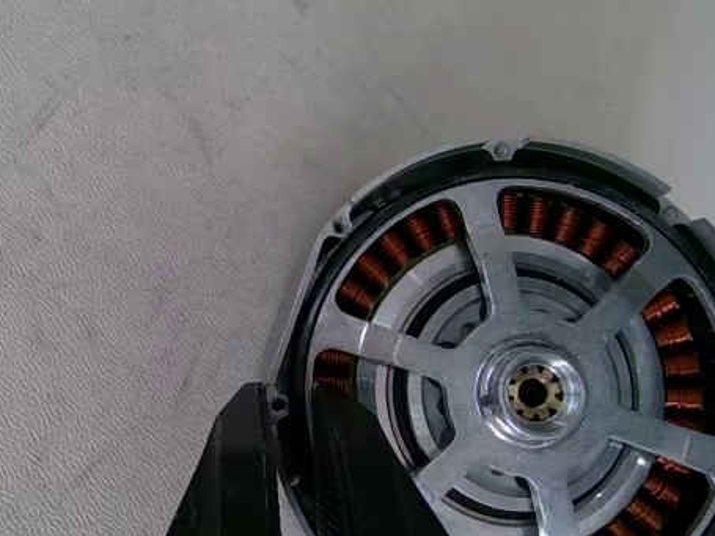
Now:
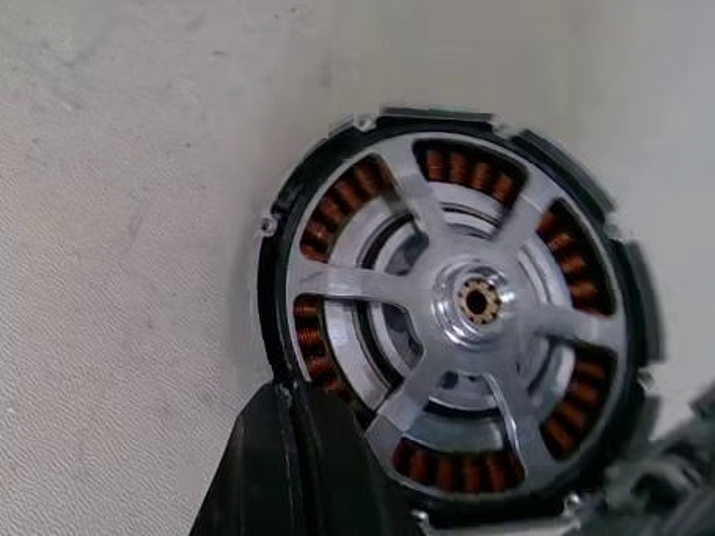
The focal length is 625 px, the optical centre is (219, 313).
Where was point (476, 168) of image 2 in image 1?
moved
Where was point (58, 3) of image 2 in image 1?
out of view
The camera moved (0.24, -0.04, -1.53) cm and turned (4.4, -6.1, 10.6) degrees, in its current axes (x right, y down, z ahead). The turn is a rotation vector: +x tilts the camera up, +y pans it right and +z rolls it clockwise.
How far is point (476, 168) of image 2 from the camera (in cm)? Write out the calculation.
Same point in image 1: it moved, so can't triangulate
Estimated depth ≈ 13.5 cm
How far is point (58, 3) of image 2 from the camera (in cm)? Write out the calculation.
Same point in image 1: out of view, so can't triangulate
Estimated depth ≈ 16.2 cm
